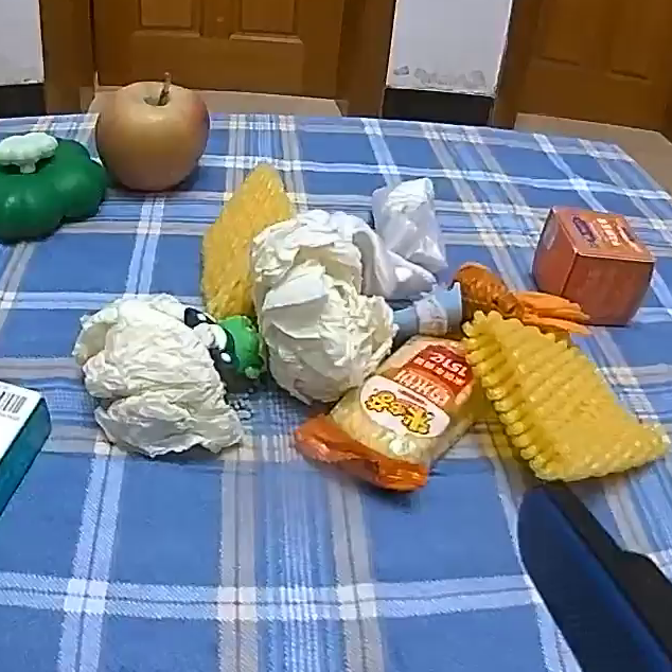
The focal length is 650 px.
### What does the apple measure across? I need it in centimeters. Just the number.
6.8

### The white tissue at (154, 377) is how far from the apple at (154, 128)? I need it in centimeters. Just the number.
18.9

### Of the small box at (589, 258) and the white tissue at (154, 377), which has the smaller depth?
white tissue

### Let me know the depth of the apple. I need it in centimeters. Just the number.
36.5

